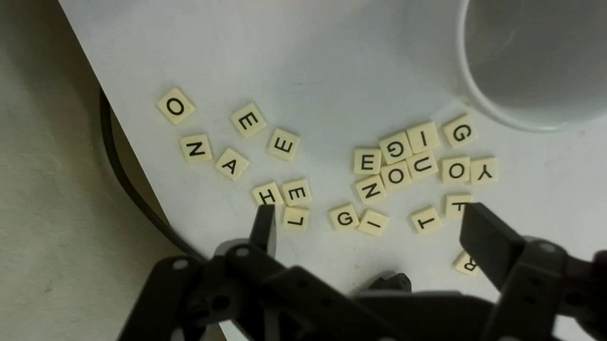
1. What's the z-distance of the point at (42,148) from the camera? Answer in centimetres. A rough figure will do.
~26 cm
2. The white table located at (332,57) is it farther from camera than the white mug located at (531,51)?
yes
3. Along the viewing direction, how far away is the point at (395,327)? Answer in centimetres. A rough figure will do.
~8 cm
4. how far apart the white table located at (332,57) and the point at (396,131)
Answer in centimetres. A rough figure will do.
~7 cm
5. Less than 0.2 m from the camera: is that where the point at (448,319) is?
yes
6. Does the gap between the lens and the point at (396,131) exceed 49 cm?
no
